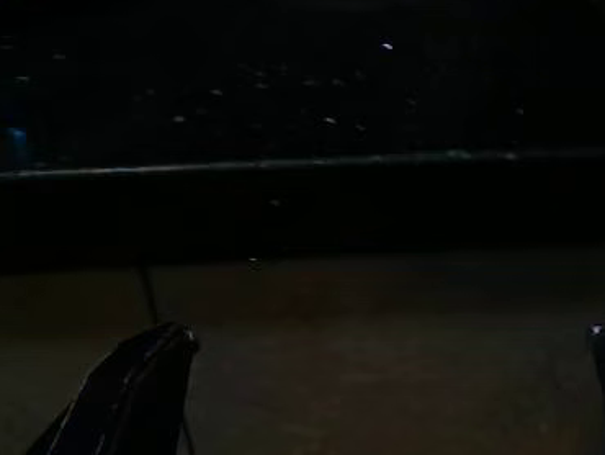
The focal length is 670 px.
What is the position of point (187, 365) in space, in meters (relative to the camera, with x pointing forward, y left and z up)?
(0.103, 0.018, -0.021)

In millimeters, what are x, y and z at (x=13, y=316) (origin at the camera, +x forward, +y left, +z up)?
(308, 130, -40)

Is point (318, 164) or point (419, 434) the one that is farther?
point (419, 434)

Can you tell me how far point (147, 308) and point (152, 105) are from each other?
0.314 ft

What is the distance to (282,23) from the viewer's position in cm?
32.6

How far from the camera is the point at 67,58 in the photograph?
0.298 meters

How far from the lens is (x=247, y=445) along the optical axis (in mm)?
391

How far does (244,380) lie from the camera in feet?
1.145

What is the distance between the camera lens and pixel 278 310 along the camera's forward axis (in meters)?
0.314

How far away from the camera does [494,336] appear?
33.6 cm

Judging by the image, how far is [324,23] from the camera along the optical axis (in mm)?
326

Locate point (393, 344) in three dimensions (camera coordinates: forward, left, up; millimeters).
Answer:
(336, -47, -59)

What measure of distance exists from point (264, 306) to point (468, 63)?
144 millimetres

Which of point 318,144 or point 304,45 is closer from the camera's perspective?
point 318,144

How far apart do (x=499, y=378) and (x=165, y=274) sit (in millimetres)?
193

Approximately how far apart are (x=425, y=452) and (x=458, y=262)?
166 mm

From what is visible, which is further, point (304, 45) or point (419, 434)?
point (419, 434)

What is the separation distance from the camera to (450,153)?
0.237 meters

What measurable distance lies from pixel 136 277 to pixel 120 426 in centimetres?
22.5

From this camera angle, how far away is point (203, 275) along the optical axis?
0.975ft

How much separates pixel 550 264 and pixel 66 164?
0.694 ft

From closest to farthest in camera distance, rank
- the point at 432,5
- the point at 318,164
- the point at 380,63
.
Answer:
the point at 318,164, the point at 380,63, the point at 432,5

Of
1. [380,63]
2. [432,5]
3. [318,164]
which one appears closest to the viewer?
[318,164]
